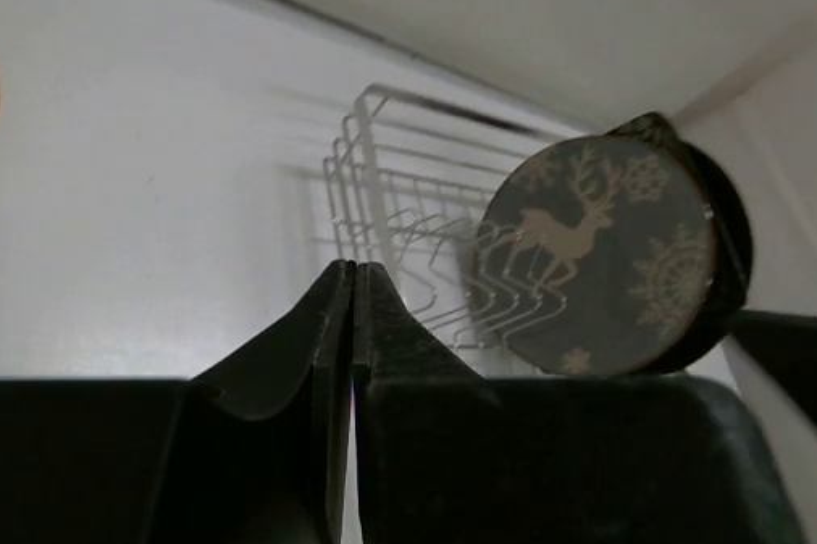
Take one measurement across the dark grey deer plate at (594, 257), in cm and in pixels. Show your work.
Physical span ≈ 20.2 cm
Opposite edges: (479, 245), (714, 267)
Span in the image = √((714 - 479)² + (267 - 245)²) = 236 px
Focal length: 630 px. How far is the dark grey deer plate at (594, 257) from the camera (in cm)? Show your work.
Distance = focal length · physical span / span in the image = 630 · 20.2 / 236 = 53.9 cm
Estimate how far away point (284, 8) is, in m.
0.663
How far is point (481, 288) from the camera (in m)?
0.600
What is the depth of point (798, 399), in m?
0.274
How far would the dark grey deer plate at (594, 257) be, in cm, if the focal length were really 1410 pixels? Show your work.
Distance = focal length · physical span / span in the image = 1410 · 20.2 / 236 = 120.7 cm
